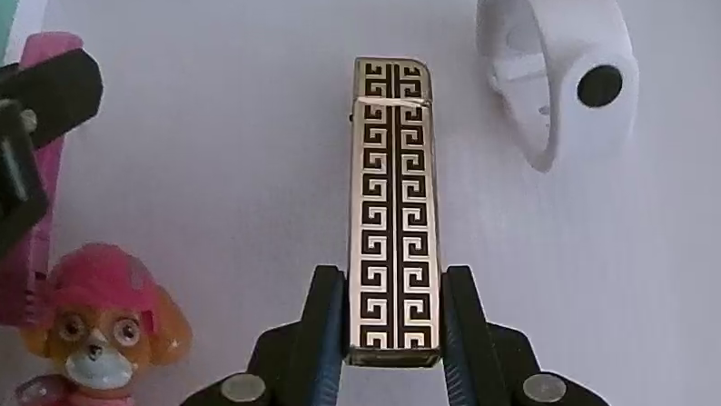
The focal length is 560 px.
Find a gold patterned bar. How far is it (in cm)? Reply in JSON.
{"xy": [392, 144], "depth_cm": 13.3}
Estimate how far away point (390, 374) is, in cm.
14.0
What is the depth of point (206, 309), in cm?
15.1
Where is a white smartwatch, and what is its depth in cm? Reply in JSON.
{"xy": [554, 42], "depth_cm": 10.3}
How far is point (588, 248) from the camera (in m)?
0.144
